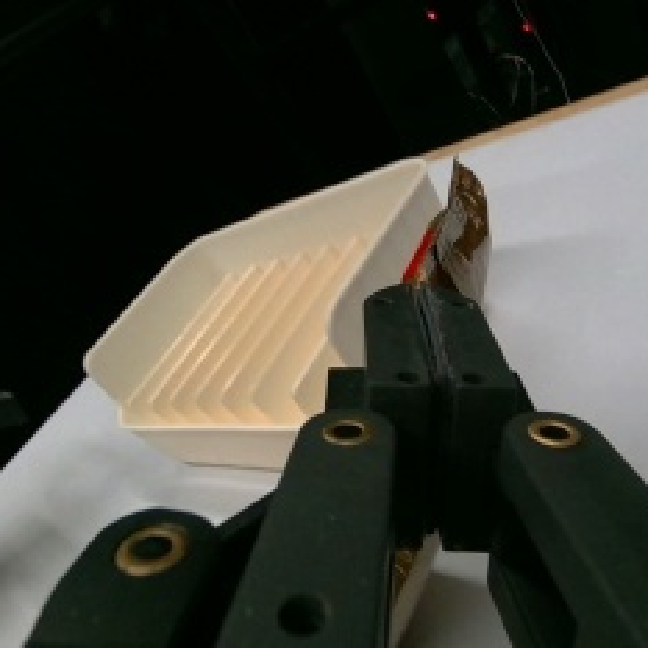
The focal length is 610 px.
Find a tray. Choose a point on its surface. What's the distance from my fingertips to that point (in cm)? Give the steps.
Where the fingertips would meet: at (411, 349), depth ~ 11.2 cm
Tray: at (235, 279), depth ~ 44.3 cm
Ahead = object depth - fingertip depth = 44.3 - 11.2 = 33.1 cm
Right of the fingertips ~ -10.3 cm
Down from the fingertips ~ -3.2 cm
Total distance = sqrt(ahead**2 + right**2 + down**2) = sqrt(33.1**2 + (-10.3)**2 + (-3.2)**2) = 34.8 cm
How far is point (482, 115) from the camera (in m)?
1.77
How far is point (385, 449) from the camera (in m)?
0.07
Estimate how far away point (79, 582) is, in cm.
5.2
